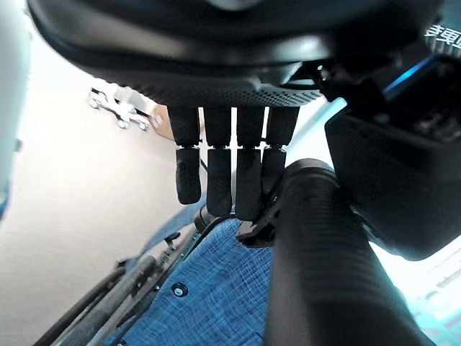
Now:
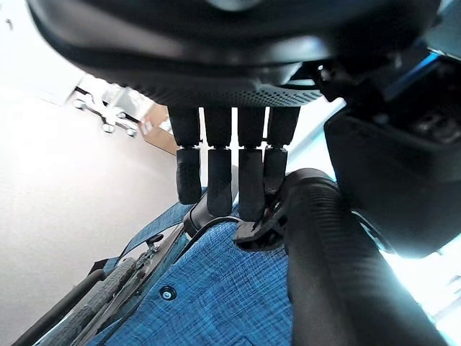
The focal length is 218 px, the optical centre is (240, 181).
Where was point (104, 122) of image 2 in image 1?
[119, 119]
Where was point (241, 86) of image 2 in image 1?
on the gripper
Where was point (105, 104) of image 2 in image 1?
[117, 101]
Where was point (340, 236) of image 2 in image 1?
on the gripper
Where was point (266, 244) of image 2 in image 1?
on the gripper
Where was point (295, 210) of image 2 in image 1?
on the gripper
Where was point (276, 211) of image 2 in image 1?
on the gripper
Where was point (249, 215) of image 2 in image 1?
on the gripper
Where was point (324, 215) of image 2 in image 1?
on the gripper
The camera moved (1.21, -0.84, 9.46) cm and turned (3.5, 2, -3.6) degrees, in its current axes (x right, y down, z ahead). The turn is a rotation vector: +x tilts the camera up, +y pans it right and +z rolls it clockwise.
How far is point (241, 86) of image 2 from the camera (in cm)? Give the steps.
Same point in image 1: it moves with the camera, so can't triangulate
Estimated depth ≈ 6.4 cm
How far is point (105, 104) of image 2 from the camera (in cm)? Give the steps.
Same point in image 1: (117, 101)
Lens distortion: small
With the camera's turn undone = (117, 101) rotated by (-3.5, -2, 3.6) degrees = (114, 107)
Disparity in x = 114 - 105 = 9 px, too small to triangulate
Estimated depth ≈ 156.5 cm
